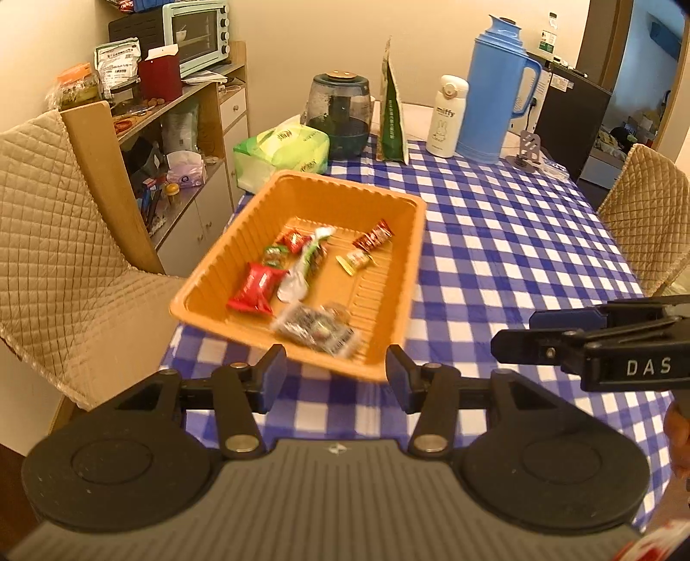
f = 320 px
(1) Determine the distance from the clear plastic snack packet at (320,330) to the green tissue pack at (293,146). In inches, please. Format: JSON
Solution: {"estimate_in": 12.2}
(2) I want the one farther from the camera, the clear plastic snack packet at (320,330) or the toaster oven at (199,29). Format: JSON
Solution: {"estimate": "toaster oven"}
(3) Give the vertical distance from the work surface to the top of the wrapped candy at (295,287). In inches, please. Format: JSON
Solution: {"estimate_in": 1.1}
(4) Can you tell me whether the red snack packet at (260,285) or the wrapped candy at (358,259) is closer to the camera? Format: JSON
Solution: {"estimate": "red snack packet"}
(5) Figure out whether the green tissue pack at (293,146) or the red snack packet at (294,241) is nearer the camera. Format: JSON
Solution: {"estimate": "red snack packet"}
